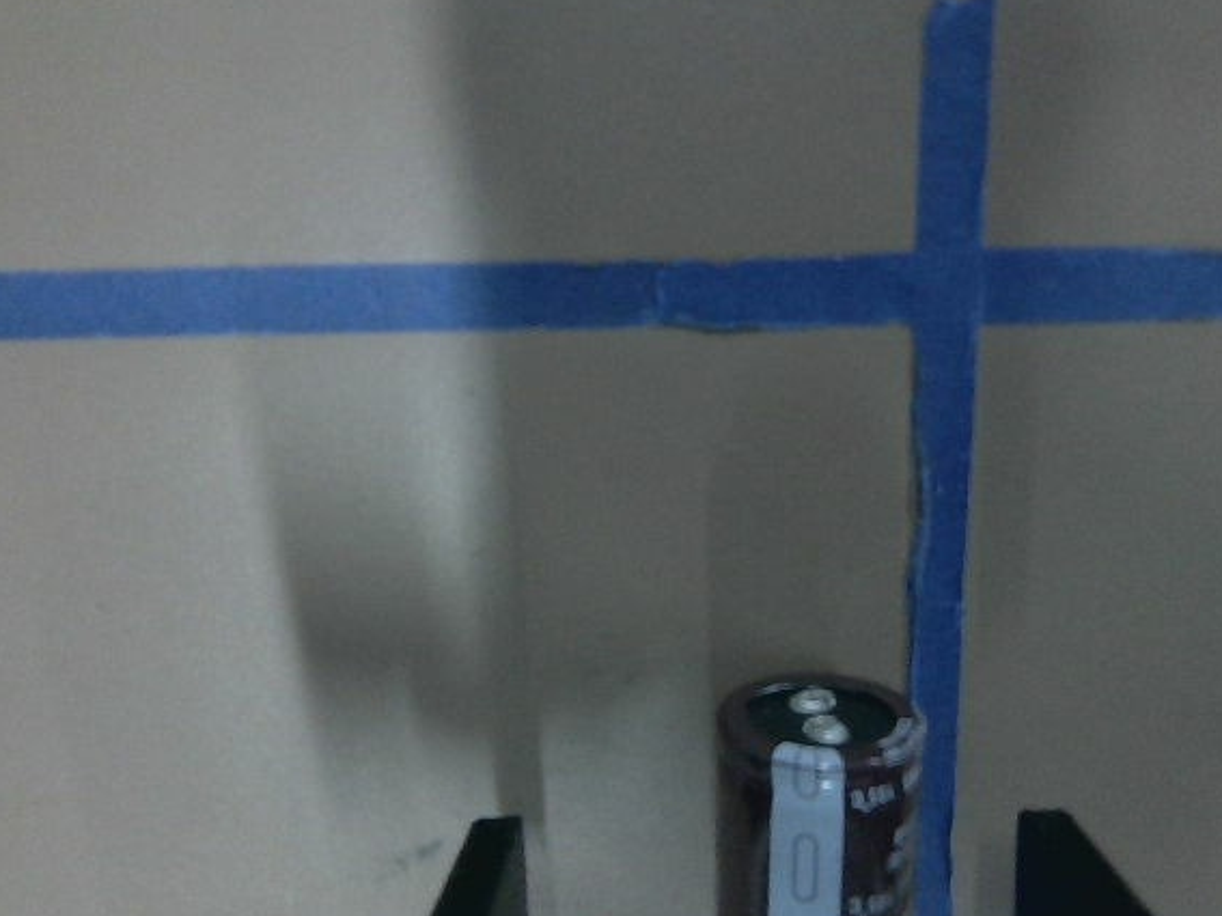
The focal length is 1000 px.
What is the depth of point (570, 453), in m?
0.15
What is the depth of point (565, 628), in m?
0.16
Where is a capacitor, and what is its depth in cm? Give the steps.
Location: (822, 839)
Opposite edges: (718, 841), (914, 841)
Size in the image = 914 - 718 = 196 px
True size ≈ 2.9 cm
Distance from the camera = focal length * true size / size in the image = 1000 * 2.9 / 196 = 14.8 cm
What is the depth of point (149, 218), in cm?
14.6
